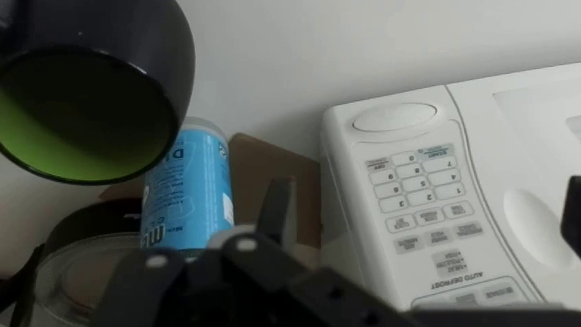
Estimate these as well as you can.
> What's the length of the vector from the point at column 521, row 124 to the point at column 382, row 278 in centimetres? Digits only.
16.4
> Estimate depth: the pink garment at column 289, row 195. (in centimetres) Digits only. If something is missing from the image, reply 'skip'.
skip
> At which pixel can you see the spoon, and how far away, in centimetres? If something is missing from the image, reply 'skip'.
skip
> Where in the image can you see the control panel? If something is missing from the image, reply 'skip'.
column 432, row 192
